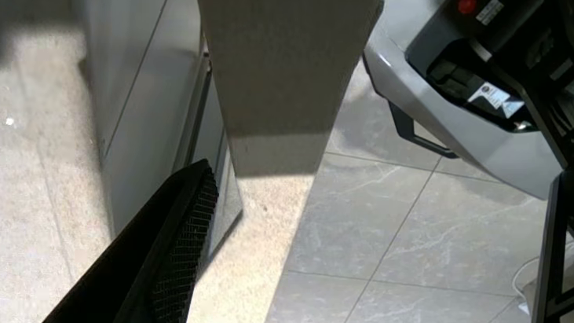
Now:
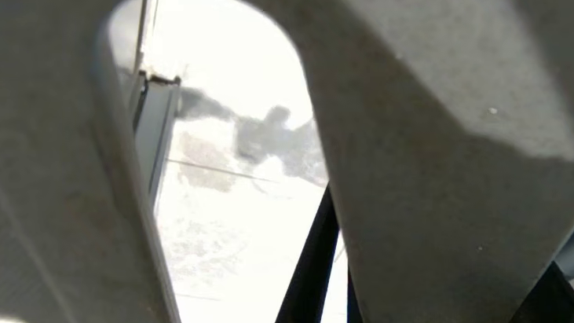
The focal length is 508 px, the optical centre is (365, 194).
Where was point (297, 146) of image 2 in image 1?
[355, 119]
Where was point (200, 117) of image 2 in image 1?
hidden
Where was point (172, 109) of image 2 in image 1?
hidden
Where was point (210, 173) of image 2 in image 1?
hidden
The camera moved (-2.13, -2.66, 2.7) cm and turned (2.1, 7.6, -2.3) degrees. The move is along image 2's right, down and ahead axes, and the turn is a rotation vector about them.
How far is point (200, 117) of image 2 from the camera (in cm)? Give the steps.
Match in image 1: hidden, so can't triangulate
Depth by eye ≈ 106.0 cm
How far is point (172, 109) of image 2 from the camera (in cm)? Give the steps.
Match in image 1: hidden, so can't triangulate
Depth by eye ≈ 99.8 cm
